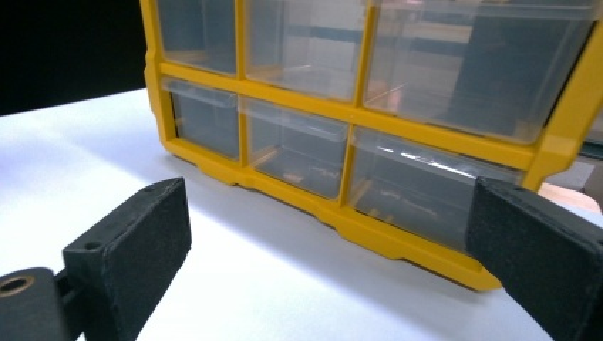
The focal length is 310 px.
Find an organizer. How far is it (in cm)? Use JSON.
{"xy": [344, 104], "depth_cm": 24.5}
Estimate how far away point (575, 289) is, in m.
0.06
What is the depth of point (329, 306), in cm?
22.0
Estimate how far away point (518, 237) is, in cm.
7.7
